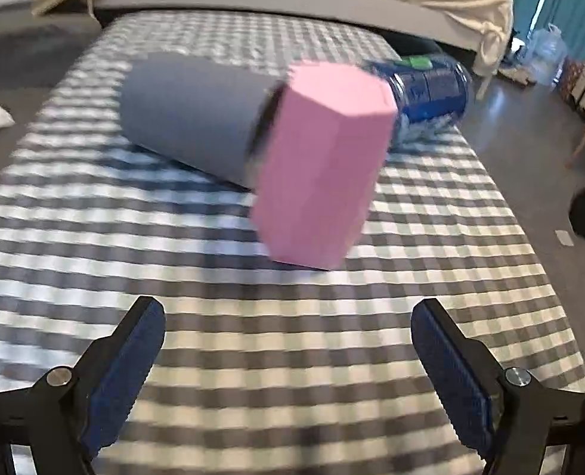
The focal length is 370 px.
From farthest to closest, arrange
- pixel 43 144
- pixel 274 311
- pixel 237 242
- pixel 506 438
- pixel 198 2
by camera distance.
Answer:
pixel 198 2, pixel 43 144, pixel 237 242, pixel 274 311, pixel 506 438

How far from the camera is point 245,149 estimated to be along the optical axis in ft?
0.63

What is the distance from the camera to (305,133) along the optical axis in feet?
0.49

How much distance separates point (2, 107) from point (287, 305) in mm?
772

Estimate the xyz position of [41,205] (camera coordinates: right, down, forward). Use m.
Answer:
(-0.160, -0.017, 0.195)

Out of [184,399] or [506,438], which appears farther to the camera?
[184,399]

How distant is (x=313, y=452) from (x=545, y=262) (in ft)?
3.76

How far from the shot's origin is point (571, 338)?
19.2cm

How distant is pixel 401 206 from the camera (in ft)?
0.81

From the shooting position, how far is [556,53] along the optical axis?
188.8cm

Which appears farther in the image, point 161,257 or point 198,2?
point 198,2

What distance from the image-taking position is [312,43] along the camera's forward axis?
421 millimetres

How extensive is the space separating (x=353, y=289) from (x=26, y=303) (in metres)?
0.18

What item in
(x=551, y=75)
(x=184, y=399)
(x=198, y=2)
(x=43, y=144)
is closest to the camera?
(x=184, y=399)

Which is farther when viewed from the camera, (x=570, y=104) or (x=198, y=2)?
(x=570, y=104)

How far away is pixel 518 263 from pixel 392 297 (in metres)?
0.11

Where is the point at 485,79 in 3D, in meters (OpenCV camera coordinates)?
(0.951, -0.751, 1.496)

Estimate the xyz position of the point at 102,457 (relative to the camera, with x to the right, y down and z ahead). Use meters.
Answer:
(-0.079, 0.096, 0.121)

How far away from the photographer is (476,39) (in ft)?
4.36

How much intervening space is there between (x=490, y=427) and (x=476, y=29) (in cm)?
172.3

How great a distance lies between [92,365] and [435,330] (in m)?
0.09

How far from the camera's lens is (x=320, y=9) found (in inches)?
48.85

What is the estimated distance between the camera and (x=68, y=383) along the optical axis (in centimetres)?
6.7
